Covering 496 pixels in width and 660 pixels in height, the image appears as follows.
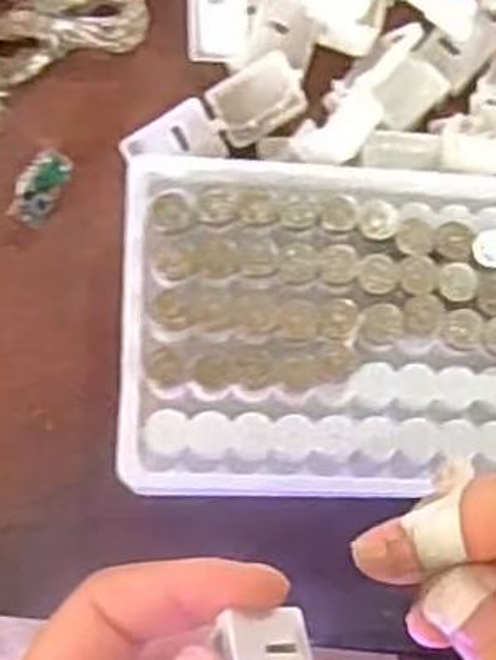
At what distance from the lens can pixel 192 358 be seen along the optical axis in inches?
10.86

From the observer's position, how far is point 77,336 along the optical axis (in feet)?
0.99

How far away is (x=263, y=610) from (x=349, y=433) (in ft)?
0.26

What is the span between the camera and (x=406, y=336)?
281 mm

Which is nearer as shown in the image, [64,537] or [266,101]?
[64,537]

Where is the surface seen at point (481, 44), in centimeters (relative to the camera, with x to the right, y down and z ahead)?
(7.5, -8.9, 32.8)

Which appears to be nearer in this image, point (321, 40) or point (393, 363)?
point (393, 363)

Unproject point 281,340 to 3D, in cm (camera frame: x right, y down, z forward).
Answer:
(1.0, 0.3, 28.0)

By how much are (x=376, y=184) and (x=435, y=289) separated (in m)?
0.04

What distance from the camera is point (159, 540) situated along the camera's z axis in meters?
0.28

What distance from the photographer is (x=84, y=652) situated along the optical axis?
217mm

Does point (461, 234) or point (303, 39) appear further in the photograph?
point (303, 39)

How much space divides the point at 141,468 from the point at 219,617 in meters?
0.07

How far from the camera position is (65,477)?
289mm

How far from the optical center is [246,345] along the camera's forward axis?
279mm

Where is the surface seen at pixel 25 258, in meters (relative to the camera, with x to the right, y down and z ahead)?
(-0.067, -0.020, 0.309)

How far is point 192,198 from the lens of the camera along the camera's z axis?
0.937 ft

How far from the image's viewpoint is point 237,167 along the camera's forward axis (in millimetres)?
296

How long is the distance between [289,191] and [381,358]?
54mm

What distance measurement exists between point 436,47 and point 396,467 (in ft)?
0.46

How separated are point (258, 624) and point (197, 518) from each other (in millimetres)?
83
